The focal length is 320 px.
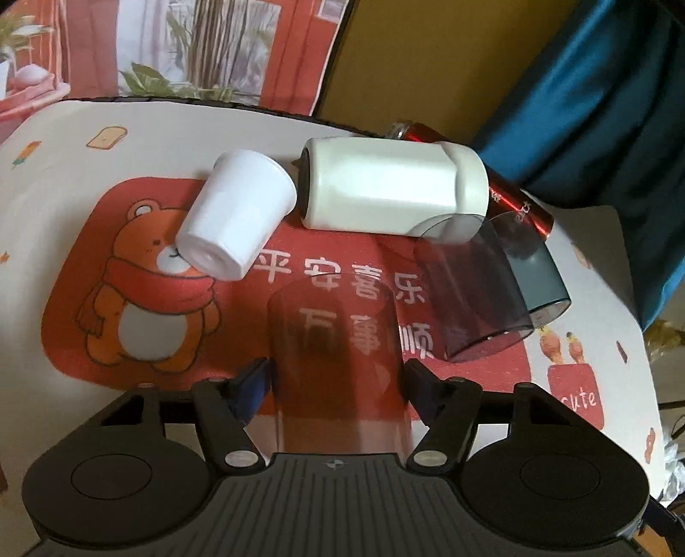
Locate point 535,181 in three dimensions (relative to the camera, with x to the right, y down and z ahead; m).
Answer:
(0.313, -0.168, 0.412)

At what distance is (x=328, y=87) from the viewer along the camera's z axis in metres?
0.487

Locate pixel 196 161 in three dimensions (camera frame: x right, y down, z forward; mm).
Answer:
(-125, -113, 249)

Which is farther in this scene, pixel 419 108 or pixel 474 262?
pixel 419 108

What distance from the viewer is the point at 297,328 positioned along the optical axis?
0.423ft

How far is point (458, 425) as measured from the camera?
0.073 metres

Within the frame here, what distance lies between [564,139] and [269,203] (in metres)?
0.415

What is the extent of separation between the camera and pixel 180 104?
0.971 ft

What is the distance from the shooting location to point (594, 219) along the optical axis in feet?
1.353

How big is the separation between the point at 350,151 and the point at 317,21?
1.261ft

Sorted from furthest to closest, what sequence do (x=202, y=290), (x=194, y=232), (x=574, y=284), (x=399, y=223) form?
(x=574, y=284)
(x=399, y=223)
(x=202, y=290)
(x=194, y=232)

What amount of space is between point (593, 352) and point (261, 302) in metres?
0.356

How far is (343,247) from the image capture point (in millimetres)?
242

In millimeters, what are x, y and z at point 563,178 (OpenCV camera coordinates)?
(349, -169, 380)

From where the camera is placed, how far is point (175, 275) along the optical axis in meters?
0.188

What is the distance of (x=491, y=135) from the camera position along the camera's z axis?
362mm

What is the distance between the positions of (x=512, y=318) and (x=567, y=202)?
40.5 centimetres

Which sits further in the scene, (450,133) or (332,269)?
(450,133)

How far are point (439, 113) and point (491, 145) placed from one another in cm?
9.4

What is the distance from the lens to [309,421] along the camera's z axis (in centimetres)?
11.5

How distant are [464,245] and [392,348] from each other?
0.110m

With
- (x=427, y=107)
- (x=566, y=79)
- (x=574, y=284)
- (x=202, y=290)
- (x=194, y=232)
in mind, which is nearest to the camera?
(x=194, y=232)

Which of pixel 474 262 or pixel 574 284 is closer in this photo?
pixel 474 262
